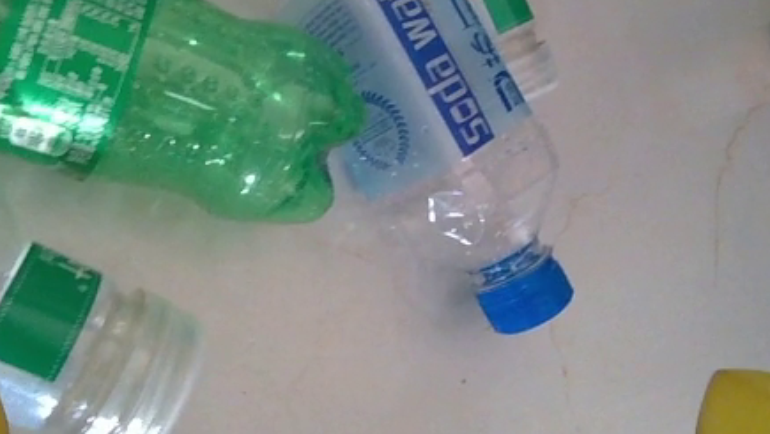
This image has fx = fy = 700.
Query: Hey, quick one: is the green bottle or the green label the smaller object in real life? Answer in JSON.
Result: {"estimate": "green label"}
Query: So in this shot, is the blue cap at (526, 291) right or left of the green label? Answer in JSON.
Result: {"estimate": "right"}
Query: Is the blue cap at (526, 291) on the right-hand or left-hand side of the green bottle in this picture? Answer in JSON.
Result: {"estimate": "right"}
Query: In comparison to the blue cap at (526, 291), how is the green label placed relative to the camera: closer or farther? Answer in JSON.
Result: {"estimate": "closer"}
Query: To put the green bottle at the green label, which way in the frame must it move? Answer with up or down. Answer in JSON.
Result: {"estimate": "down"}
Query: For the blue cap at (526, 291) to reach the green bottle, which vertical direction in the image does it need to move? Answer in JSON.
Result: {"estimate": "up"}
